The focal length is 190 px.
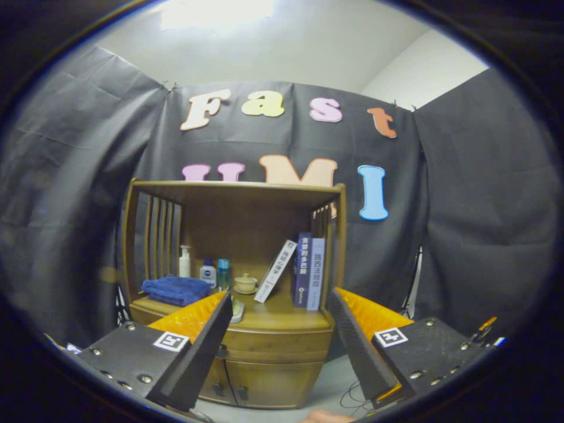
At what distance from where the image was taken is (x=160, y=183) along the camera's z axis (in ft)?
1.370

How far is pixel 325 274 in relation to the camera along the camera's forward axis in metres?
0.492

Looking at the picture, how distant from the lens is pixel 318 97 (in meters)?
0.977

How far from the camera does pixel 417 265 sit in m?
0.836

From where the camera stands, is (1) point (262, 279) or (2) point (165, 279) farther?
(1) point (262, 279)

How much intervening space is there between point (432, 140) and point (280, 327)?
4.236 feet

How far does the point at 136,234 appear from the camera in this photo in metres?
0.739

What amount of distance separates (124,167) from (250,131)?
684 mm

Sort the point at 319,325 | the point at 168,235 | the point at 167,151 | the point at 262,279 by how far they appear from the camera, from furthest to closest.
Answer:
the point at 167,151
the point at 262,279
the point at 168,235
the point at 319,325

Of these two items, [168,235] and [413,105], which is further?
[413,105]

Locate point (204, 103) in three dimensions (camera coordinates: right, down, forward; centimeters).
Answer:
(-47.0, -76.5, 93.2)

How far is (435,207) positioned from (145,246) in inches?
50.51

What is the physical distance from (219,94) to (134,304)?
1291mm

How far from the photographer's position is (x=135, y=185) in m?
0.416

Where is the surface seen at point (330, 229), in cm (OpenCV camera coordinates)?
(13.0, 5.4, 50.2)

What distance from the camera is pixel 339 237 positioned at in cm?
40.7

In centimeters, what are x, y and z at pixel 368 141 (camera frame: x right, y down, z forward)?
(46.5, -43.5, 90.0)

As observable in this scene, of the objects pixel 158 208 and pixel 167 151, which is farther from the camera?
pixel 167 151

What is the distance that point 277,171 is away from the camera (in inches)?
33.13

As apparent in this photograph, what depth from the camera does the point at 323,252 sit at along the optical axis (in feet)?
1.667

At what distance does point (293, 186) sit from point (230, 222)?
0.409 meters

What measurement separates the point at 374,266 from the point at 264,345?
64.0 cm

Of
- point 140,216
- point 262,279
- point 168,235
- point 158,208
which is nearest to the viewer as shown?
point 158,208
